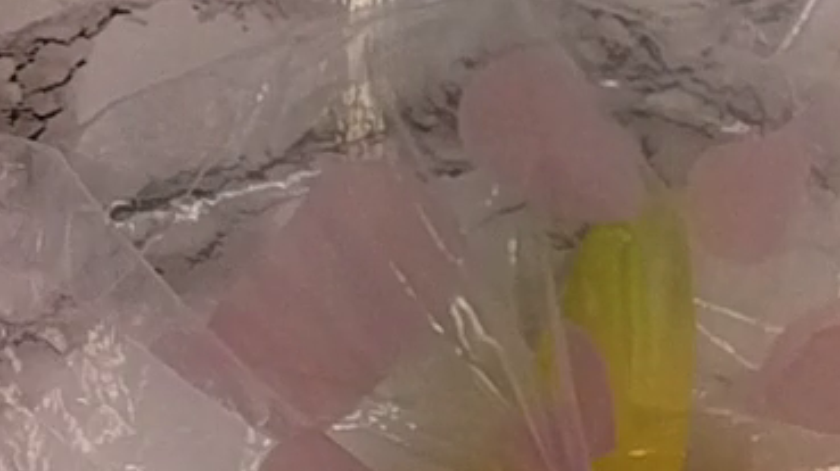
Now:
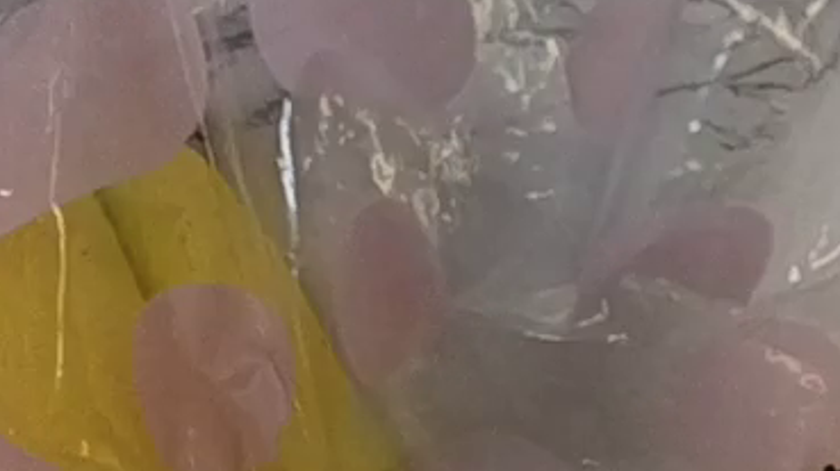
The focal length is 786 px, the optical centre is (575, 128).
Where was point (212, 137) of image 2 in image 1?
moved
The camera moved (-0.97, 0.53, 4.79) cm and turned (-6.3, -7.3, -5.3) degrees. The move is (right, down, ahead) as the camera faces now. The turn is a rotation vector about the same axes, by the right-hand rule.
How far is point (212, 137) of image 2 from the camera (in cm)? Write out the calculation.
Same point in image 1: it moved, so can't triangulate
Depth ~ 13.1 cm
